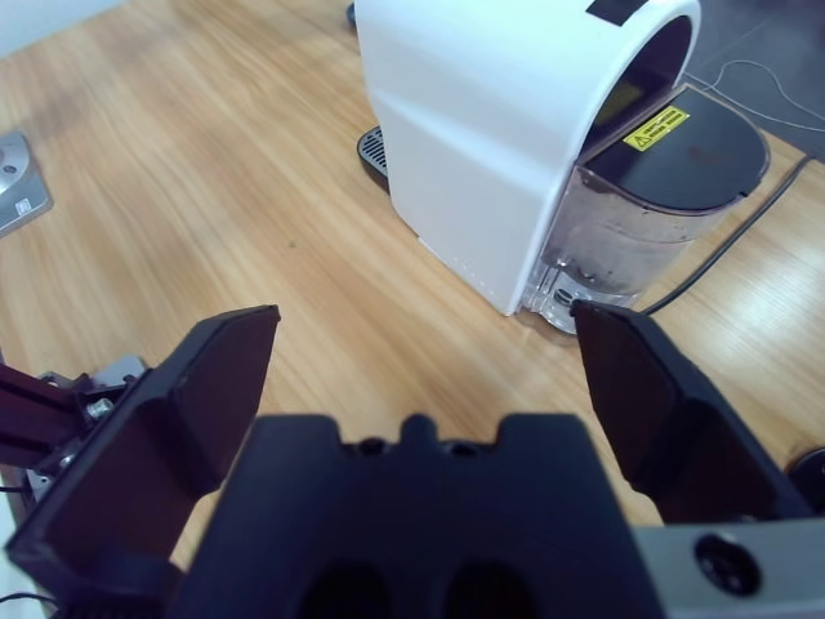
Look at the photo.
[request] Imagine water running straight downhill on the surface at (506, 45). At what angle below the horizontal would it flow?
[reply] 63 deg
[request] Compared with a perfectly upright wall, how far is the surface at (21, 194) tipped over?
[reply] 79 deg
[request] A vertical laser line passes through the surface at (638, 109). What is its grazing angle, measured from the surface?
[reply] 89 deg
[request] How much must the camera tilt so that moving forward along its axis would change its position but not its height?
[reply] 60 deg
